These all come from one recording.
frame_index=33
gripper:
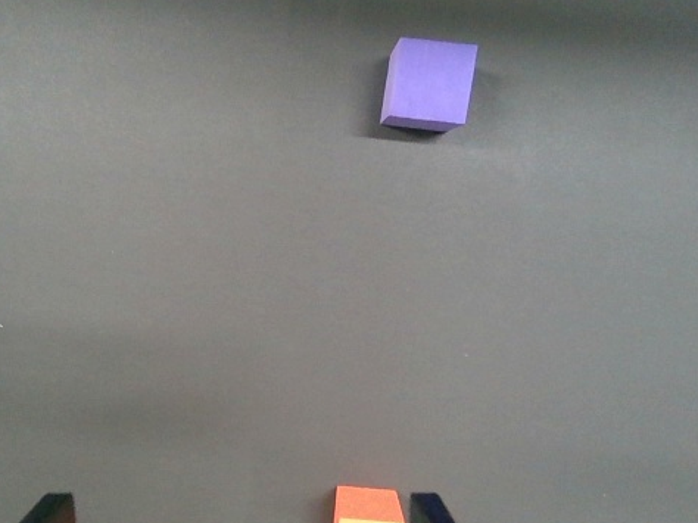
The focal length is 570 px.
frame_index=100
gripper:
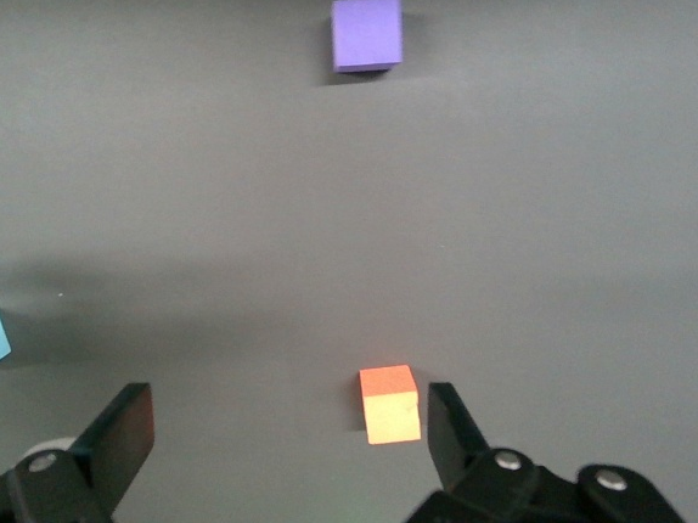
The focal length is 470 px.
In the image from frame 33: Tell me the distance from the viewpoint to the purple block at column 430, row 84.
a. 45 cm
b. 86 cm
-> a
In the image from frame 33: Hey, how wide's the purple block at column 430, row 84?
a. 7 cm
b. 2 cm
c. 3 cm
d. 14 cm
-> a
